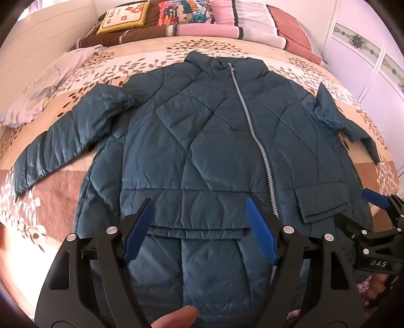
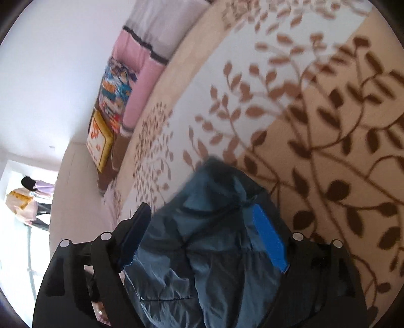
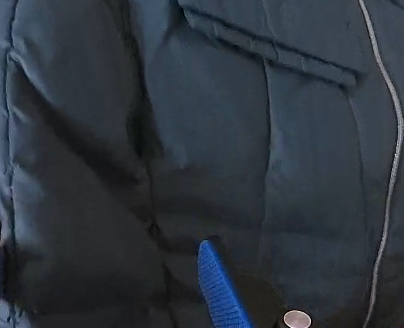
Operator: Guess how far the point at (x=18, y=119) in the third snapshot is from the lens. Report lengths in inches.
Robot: 5 inches
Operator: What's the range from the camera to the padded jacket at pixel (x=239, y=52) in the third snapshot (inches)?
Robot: 8 inches
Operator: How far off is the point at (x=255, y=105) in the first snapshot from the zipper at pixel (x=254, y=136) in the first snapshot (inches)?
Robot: 4 inches
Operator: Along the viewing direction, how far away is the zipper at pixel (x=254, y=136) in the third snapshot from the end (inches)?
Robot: 10 inches
